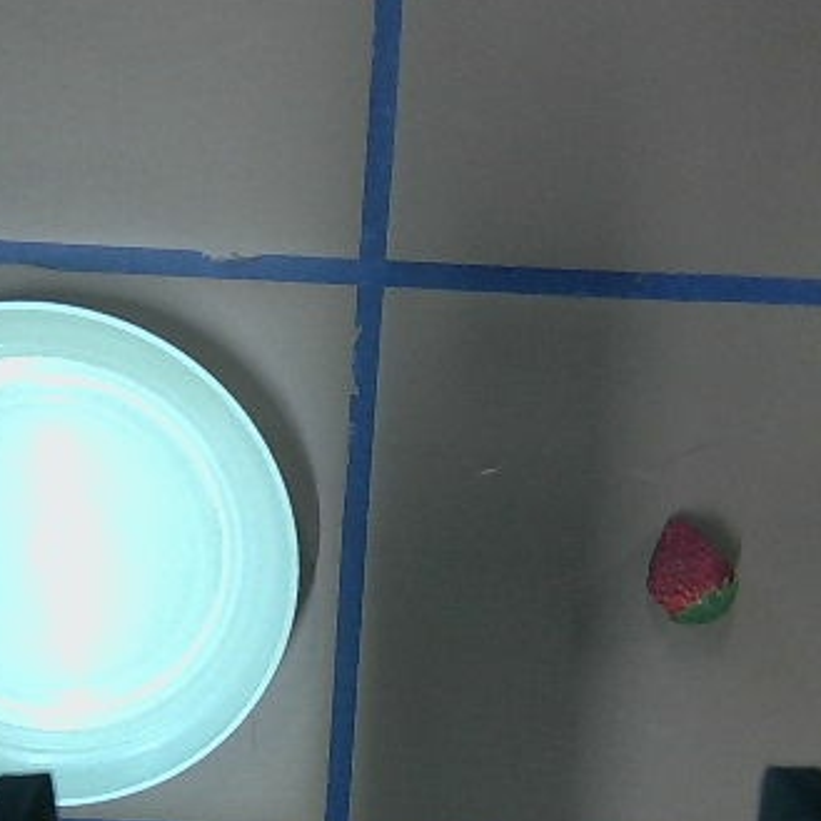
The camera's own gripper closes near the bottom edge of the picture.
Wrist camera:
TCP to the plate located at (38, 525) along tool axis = 29 cm.
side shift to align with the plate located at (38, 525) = 13 cm to the left.
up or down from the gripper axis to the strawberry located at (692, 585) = Down.
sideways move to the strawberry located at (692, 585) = 12 cm to the right.
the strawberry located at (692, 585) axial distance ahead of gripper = 28 cm.
